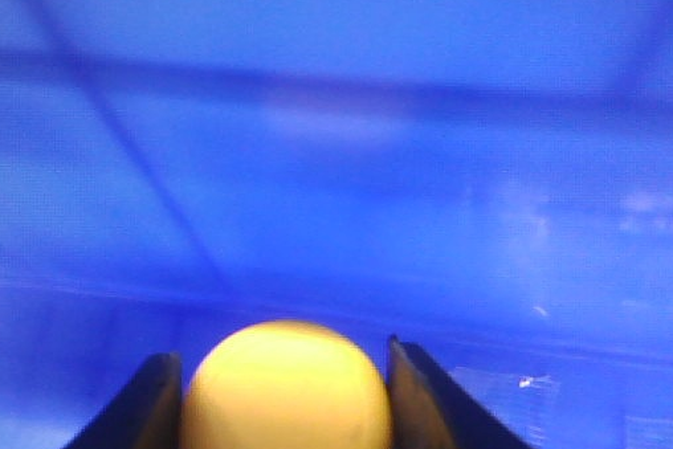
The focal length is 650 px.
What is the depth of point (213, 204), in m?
0.12
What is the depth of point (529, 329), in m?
0.16
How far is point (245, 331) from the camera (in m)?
0.11
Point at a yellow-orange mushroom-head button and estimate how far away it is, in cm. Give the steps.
Location: (285, 411)
Edge pixels: (180, 433), (391, 433)
Size in pixels = 391 - 180 = 211 px
True size ≈ 3.2 cm
Depth = focal length × true size / size in pixels = 650 × 3.2 / 211 = 9.9 cm
